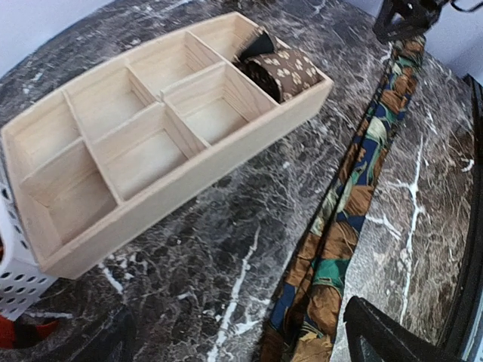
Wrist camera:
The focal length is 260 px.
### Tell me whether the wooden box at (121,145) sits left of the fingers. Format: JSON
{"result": true}

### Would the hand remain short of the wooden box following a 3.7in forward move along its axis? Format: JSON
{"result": true}

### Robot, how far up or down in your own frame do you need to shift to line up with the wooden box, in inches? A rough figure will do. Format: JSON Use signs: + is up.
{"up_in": 1}

